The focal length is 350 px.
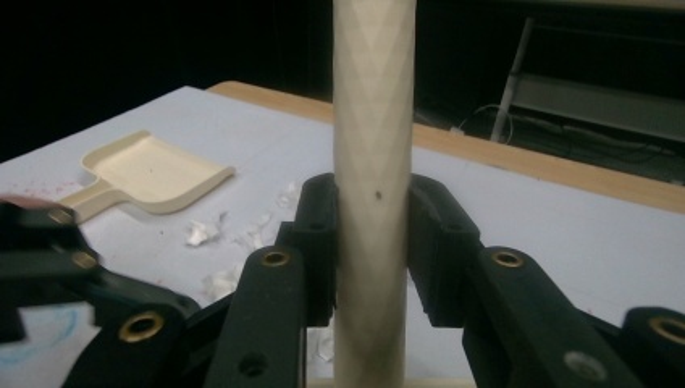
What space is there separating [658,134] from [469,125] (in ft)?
2.40

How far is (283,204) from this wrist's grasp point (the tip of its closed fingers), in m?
0.27

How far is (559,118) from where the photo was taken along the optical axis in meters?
1.53

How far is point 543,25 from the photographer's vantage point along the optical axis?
1.35 meters

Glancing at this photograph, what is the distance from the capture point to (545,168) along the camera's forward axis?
0.45m

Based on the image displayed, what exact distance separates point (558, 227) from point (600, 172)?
0.17 metres

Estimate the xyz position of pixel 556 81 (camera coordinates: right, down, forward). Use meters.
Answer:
(0.892, -0.469, 1.440)

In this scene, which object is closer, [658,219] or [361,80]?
[361,80]

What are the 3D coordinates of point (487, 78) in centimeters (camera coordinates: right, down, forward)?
(66.5, -53.1, 158.9)

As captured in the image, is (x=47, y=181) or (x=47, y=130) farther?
(x=47, y=130)

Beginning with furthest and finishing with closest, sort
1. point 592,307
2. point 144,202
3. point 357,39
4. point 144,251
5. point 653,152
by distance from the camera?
point 653,152, point 144,202, point 144,251, point 592,307, point 357,39

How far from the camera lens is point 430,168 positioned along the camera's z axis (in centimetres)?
42.0

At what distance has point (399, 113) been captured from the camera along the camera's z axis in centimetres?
9.0

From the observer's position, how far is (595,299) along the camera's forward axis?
0.27 metres

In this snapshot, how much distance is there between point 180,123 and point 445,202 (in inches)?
20.59

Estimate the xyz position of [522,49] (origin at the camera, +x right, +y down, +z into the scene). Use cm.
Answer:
(73.7, -59.2, 141.3)

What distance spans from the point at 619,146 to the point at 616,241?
1634 millimetres

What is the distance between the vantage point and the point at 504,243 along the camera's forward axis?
323 millimetres

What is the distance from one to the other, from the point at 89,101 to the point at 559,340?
3.277ft

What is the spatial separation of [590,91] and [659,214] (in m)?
1.34

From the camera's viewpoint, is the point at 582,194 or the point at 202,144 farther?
the point at 202,144

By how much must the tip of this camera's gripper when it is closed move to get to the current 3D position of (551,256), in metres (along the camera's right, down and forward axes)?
(0.178, 0.046, 0.198)

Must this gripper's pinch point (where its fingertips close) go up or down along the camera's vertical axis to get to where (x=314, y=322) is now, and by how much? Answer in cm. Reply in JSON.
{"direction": "down", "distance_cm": 2.2}

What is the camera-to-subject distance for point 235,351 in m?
0.05

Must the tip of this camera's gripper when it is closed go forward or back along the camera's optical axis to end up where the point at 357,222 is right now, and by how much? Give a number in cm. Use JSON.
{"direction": "back", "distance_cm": 1.9}

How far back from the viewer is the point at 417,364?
23.6 centimetres

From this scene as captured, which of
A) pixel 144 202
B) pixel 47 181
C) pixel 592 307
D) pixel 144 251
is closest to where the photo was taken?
pixel 592 307
